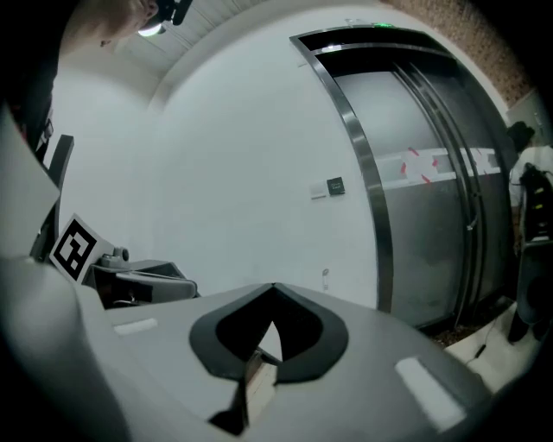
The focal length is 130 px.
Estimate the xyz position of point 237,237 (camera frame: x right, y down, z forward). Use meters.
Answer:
(-0.289, 0.127, 0.904)

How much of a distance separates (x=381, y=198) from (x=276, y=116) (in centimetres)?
87.3

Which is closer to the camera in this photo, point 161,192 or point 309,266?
point 309,266

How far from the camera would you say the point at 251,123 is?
87.0cm

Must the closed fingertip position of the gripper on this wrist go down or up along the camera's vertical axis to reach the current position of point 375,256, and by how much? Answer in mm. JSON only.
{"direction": "down", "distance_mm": 148}

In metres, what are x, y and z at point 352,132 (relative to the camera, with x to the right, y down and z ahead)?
(0.427, -0.504, 0.606)

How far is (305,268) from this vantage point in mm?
739

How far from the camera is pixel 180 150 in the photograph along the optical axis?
3.892 feet

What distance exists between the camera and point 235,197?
907 millimetres

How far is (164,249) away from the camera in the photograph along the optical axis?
130.9cm

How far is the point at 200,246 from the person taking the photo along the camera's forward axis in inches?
41.24

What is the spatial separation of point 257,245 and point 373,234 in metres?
0.697

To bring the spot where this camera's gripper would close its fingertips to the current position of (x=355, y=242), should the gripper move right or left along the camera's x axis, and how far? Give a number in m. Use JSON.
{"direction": "right", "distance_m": 0.431}

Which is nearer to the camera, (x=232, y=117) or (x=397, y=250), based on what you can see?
(x=397, y=250)

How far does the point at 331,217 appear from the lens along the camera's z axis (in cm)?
69.2

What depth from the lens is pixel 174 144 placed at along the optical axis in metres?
1.249

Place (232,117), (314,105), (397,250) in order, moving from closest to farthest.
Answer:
(397,250), (314,105), (232,117)

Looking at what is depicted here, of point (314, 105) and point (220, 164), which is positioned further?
point (220, 164)

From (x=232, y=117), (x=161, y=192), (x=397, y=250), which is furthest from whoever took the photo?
(x=161, y=192)

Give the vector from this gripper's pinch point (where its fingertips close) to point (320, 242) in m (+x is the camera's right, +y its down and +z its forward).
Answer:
(0.247, 0.072, 0.606)

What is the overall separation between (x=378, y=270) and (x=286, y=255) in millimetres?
535

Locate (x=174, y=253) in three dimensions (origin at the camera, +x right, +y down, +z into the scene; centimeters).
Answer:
(-116.5, 37.4, 121.9)

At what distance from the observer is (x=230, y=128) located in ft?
3.073

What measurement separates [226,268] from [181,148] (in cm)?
140.7

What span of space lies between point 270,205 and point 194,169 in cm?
86.9

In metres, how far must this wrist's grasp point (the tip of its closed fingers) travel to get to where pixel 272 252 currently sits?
0.722

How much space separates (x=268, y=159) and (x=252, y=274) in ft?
2.600
